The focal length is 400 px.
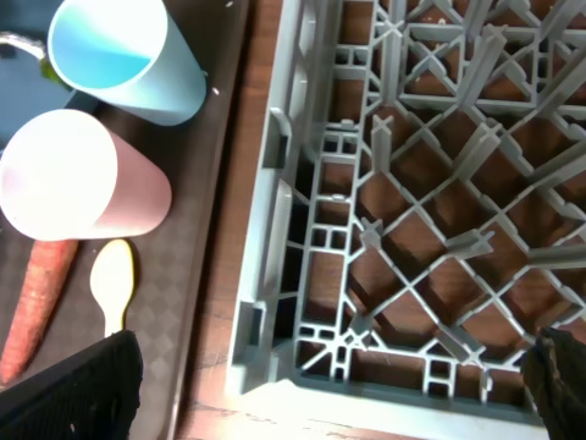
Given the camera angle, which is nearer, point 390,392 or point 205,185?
point 390,392

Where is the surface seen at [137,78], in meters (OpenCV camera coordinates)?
(-0.090, -0.082, 0.238)

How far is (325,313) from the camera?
27.9 cm

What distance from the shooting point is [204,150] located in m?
0.314

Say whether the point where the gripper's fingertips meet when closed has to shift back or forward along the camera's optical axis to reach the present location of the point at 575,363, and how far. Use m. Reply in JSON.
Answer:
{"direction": "back", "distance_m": 0.021}

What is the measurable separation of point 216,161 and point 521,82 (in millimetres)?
228

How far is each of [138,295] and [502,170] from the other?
11.07 inches

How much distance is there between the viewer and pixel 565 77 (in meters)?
0.215

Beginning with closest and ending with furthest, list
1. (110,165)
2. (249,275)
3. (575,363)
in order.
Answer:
(575,363) < (249,275) < (110,165)

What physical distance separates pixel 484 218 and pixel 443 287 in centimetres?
5.6

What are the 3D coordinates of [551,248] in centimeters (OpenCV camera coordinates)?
(15.8, 1.8, 22.8)

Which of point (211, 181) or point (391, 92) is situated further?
point (211, 181)

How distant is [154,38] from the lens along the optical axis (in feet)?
0.920

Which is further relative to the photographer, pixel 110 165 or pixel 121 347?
pixel 110 165

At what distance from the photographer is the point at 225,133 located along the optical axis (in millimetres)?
314

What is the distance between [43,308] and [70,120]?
0.148 meters

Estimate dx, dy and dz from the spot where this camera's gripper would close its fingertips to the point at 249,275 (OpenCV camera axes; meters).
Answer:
(-0.029, -0.008, 0.098)

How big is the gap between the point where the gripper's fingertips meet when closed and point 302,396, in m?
0.172

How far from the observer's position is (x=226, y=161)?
1.022 ft

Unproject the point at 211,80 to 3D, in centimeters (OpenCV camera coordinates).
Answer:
(-6.4, -11.2, 32.2)

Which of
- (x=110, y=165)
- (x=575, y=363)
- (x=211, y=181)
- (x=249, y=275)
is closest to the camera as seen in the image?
(x=575, y=363)

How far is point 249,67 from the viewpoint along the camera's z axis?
1.046ft

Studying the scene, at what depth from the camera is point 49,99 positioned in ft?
1.142

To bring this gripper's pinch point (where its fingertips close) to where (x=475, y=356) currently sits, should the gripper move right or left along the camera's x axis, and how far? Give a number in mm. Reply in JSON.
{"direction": "right", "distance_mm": 104}

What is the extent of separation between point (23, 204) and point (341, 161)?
0.198 metres

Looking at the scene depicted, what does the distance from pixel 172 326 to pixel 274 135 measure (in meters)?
0.171

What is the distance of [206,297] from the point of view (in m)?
0.300
